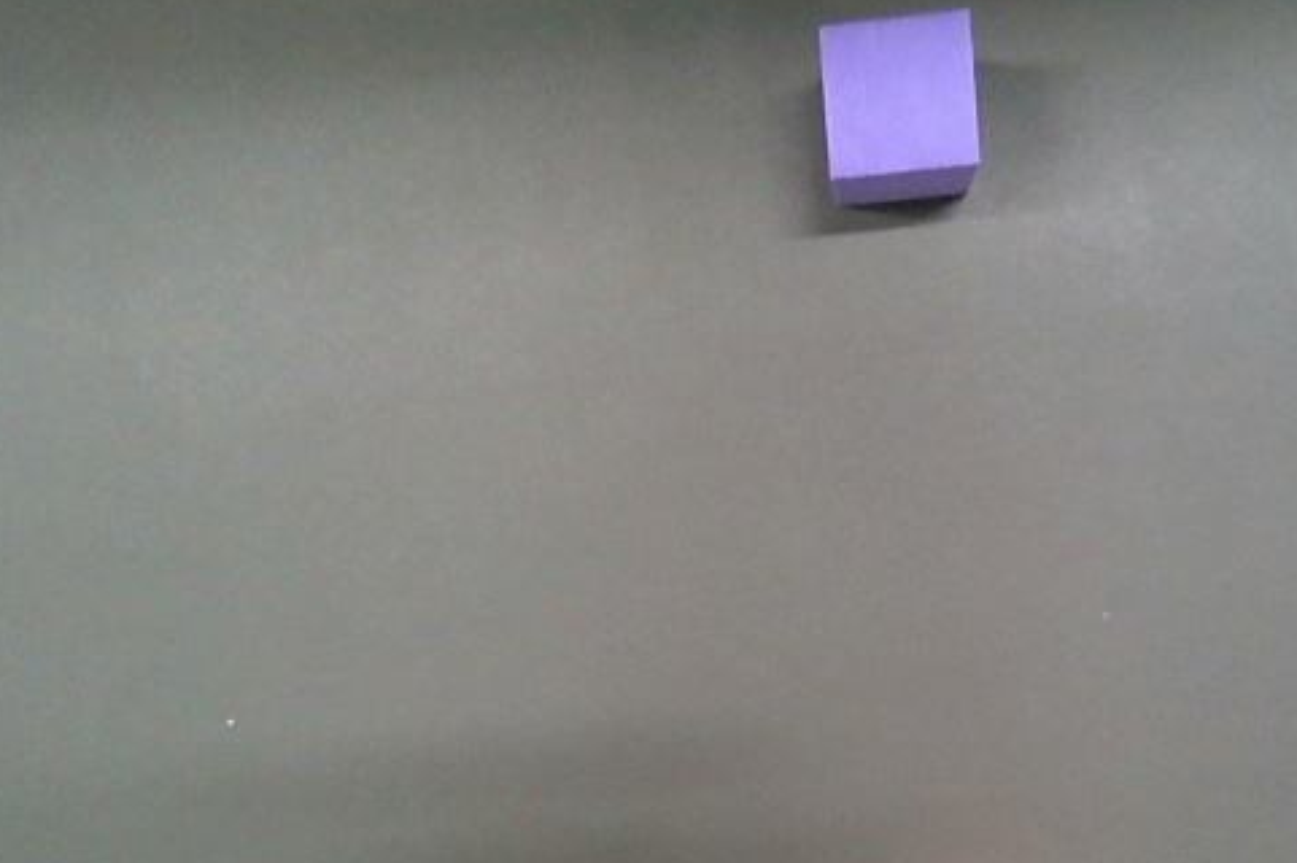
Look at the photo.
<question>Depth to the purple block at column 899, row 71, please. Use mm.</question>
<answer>Approximately 419 mm</answer>
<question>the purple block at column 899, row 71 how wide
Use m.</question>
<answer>Approximately 0.060 m</answer>
